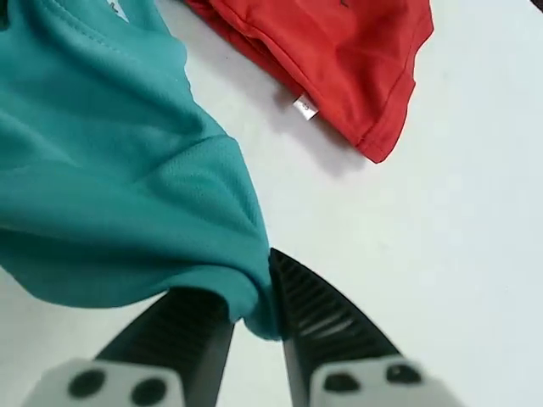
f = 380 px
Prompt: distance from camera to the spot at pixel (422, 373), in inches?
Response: 3.0 in

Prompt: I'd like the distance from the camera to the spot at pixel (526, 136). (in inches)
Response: 15.0 in

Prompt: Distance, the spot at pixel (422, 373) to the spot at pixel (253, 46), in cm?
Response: 20.4 cm

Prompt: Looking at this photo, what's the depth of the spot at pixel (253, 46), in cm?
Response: 22.9 cm

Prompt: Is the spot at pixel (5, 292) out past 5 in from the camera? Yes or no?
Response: Yes

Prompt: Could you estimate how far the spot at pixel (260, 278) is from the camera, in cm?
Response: 12.3 cm

